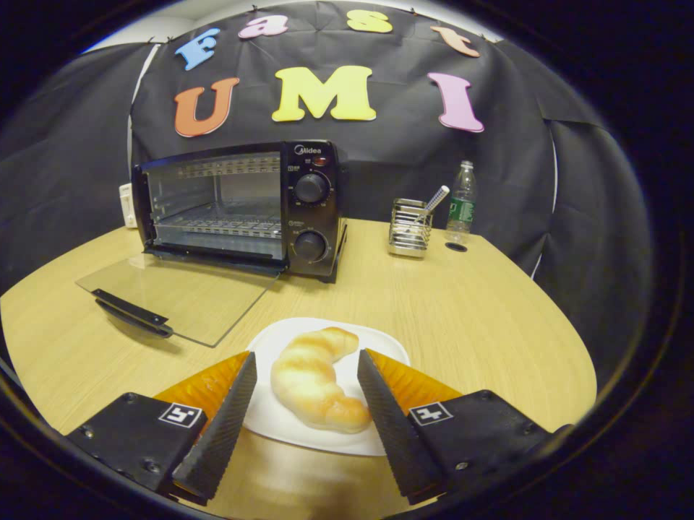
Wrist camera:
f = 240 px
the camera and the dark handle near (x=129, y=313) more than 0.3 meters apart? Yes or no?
no
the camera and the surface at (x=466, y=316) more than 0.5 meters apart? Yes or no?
no
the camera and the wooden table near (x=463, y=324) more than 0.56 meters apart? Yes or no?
no
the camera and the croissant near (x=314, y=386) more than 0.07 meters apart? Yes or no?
yes
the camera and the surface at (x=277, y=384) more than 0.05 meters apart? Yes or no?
yes
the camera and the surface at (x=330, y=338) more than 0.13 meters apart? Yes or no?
yes
